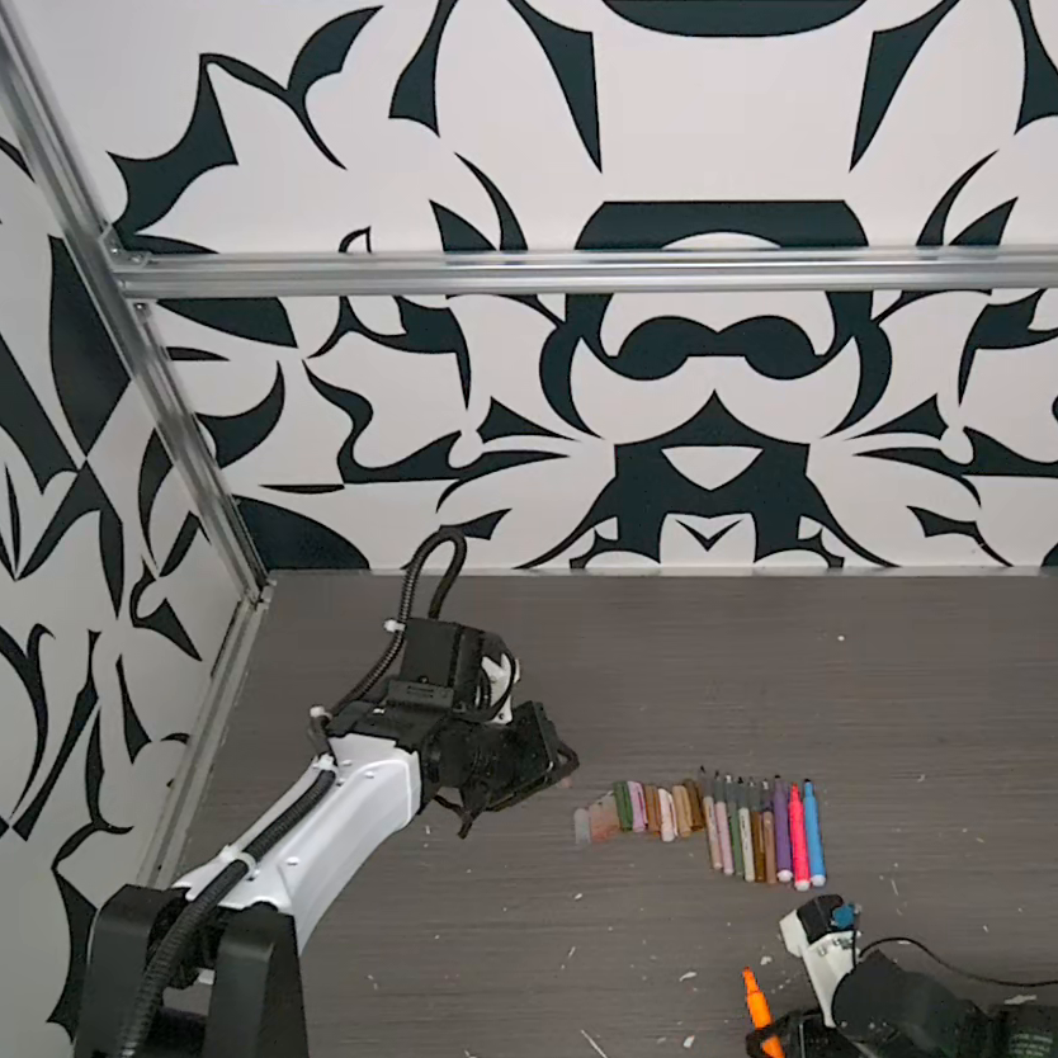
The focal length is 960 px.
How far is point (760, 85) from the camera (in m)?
0.837
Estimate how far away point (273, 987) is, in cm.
46.4
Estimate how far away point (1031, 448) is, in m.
1.148
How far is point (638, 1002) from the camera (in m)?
0.882
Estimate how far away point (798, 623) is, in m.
1.226
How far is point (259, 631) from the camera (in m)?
1.220
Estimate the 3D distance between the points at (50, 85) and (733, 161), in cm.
60.1
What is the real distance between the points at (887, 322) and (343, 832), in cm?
77.6
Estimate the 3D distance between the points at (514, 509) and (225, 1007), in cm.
83.5
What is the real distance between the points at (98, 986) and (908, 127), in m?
0.899
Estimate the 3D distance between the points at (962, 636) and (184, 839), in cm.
93.2
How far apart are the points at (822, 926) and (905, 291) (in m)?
0.661
